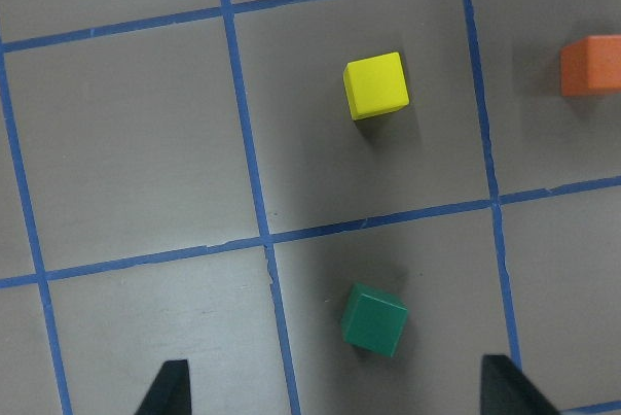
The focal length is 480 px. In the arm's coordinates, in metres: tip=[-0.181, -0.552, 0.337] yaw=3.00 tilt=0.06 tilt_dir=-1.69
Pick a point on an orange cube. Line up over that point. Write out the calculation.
Orange cube: pixel (592, 60)
Going straight down, the gripper lands at: (307, 238)
Gap right in the image ≈ 0.267 m
Gap up in the image ≈ 0.169 m
Image right, in the arm's axes = (cos(yaw), sin(yaw)) = (cos(3.00), sin(3.00)) = (-0.990, 0.141)
Image up, in the arm's axes = (-sin(yaw), cos(yaw)) = (-0.141, -0.990)
Move = gap right × image right + gap up × image up = 0.267 × (-0.990, 0.141) + 0.169 × (-0.141, -0.990) = (-0.288, -0.130) m
Goal = tip + move = (-0.181, -0.552) + (-0.288, -0.130) = (-0.469, -0.682) m
Distance to move = √((-0.288)² + (-0.130)²) = 0.316 m
Lined up before moving (within 0.02 m)? 0.316 ≥ 0.02, so no
